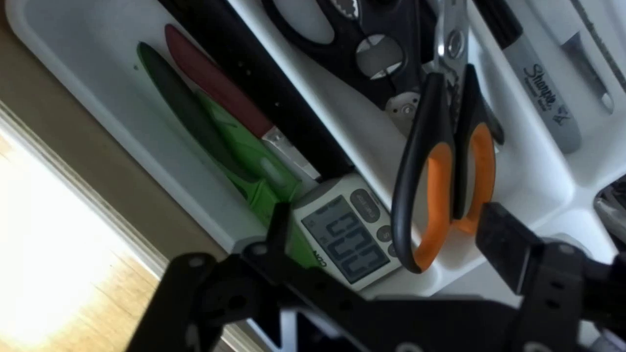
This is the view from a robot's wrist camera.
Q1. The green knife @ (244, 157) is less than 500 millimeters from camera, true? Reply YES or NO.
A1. YES

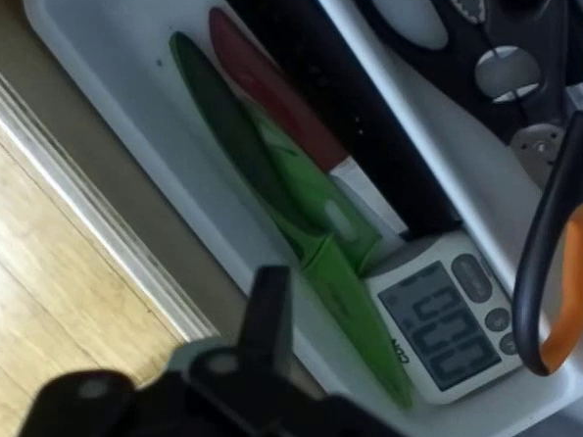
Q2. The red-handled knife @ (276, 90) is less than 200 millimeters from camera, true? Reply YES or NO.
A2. NO

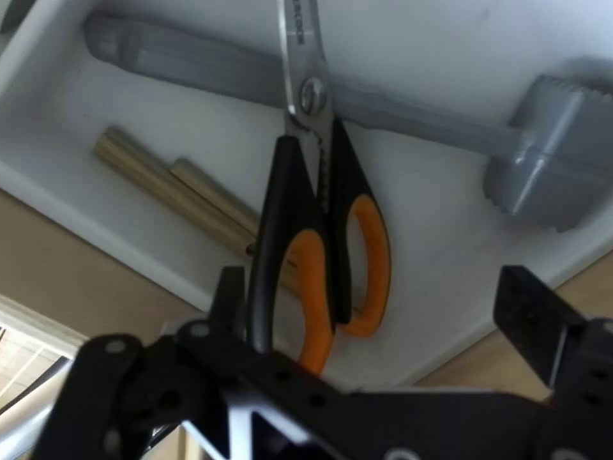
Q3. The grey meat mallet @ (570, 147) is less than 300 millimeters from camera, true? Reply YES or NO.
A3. YES

